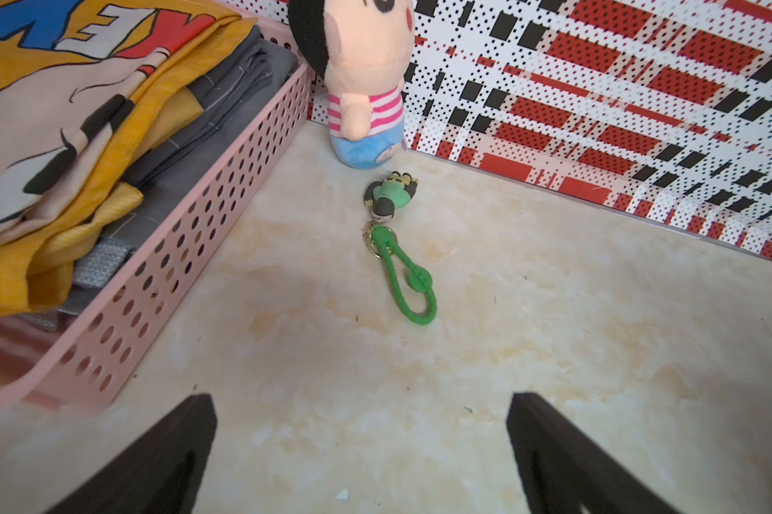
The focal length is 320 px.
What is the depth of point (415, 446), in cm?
21.2
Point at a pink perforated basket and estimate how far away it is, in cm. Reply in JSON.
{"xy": [77, 371], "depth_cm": 14.7}
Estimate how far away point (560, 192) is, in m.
0.45
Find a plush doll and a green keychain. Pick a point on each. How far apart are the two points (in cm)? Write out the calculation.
Plush doll: pixel (351, 6), depth ≈ 23.0 cm
Green keychain: pixel (389, 194), depth ≈ 31.1 cm
Offset across the image ≈ 12.4 cm
Depth offset = 31.1 − 23.0 = 8.1 cm
Total distance = √(offset across the image² + depth offset²) = √(12.4² + 8.1²) = 14.8 cm
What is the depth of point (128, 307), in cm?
16.9
